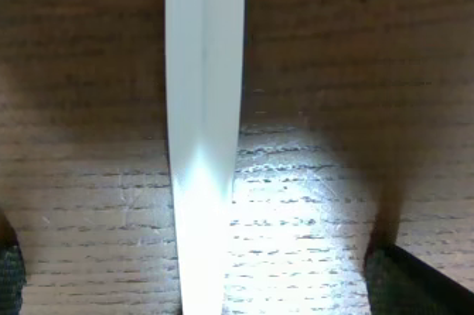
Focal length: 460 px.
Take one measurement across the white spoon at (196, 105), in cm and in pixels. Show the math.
Real size ≈ 1.2 cm
Edges: (167, 105), (238, 105)
Apparent size = 238 − 167 = 71 px
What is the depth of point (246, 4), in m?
0.072
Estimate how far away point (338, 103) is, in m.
0.080
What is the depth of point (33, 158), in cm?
8.5
